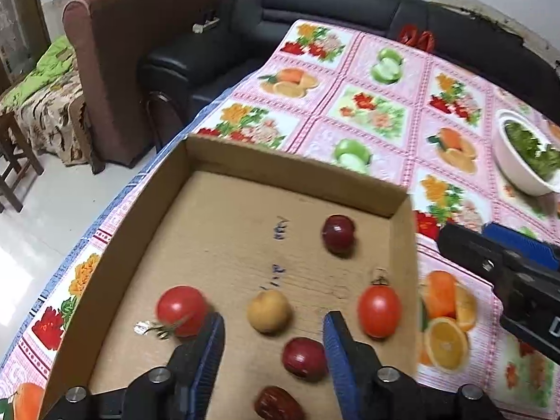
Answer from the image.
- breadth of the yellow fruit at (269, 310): 2.9 cm.
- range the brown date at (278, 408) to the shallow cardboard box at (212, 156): 20.6 cm.
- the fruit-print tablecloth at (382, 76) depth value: 36.8 cm.
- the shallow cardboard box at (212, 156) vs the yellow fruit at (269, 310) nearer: The yellow fruit.
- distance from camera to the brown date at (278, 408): 14.6 cm.
